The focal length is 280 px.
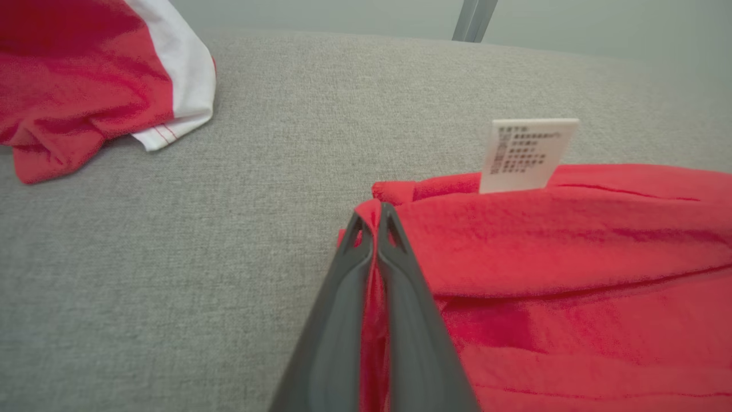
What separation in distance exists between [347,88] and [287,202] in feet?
0.367

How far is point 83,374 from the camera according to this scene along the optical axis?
0.094m

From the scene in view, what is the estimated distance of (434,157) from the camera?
0.173 m

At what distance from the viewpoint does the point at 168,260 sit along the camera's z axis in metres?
0.120

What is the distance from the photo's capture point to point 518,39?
0.640 metres

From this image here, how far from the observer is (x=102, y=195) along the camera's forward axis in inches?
5.33

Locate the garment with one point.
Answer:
(572, 258)

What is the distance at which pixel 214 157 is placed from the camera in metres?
0.157

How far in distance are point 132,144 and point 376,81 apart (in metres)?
0.169

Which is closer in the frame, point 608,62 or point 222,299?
point 222,299

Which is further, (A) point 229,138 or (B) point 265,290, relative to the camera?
(A) point 229,138

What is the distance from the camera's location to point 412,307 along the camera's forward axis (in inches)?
2.56

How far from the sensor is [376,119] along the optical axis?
191 millimetres

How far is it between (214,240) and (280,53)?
184 millimetres

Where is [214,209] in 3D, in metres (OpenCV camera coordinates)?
(-0.074, 0.006, 0.137)

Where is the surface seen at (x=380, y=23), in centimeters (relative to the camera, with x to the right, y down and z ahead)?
(3.1, -36.3, 57.9)

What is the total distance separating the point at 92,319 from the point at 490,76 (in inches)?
12.10

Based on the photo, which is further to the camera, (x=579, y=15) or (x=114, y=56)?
(x=579, y=15)
